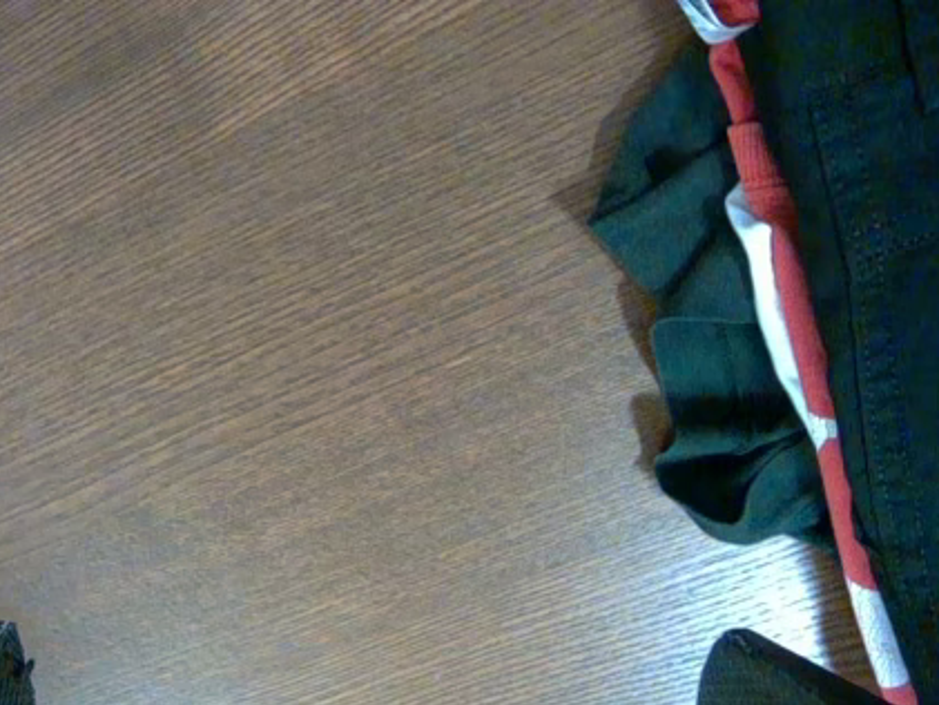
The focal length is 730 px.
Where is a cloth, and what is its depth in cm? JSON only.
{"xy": [739, 476], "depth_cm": 23.8}
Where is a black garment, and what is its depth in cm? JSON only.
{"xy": [922, 90], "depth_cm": 19.3}
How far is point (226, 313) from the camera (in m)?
0.265
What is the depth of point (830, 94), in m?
0.197
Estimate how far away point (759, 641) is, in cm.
8.6
